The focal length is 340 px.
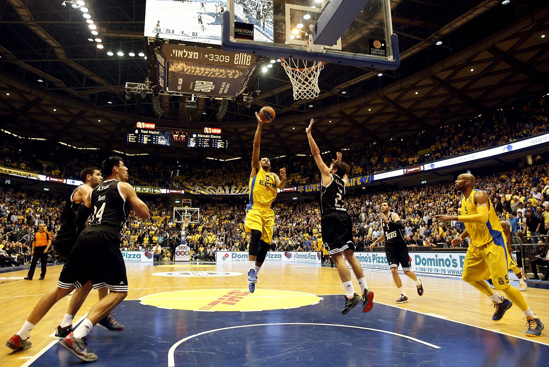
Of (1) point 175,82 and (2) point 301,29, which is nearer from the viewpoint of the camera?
(2) point 301,29

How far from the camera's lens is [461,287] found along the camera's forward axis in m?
9.47

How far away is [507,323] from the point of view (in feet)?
15.6

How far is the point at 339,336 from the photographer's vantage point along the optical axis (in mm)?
4043

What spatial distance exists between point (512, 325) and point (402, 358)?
2.45 m

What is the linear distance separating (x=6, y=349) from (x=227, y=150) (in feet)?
115

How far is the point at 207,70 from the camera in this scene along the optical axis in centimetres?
1538

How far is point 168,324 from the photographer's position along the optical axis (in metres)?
4.59

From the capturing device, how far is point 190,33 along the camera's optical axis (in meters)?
12.7

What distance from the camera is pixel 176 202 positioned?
40.5 meters

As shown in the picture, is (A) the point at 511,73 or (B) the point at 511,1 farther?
(A) the point at 511,73

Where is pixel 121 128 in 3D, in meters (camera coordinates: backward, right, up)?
(-31.89, -14.12, 5.07)

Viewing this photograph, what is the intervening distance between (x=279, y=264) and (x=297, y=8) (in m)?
17.9

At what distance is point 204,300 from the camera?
6.60 m

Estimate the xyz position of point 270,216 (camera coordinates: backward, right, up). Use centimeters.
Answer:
(-613, -8, -59)

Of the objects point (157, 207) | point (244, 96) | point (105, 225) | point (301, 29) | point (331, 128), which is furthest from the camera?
point (157, 207)

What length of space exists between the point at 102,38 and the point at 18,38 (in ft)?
22.6

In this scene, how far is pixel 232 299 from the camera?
22.3ft

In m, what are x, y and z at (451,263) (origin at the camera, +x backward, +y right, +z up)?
(-13.40, 6.89, -3.10)

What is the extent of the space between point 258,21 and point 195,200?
35.2m

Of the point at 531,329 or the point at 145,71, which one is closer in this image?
the point at 531,329

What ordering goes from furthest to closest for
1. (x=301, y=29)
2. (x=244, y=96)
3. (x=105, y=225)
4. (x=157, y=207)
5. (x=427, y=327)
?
(x=157, y=207) → (x=244, y=96) → (x=301, y=29) → (x=427, y=327) → (x=105, y=225)

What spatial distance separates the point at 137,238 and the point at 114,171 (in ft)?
90.8
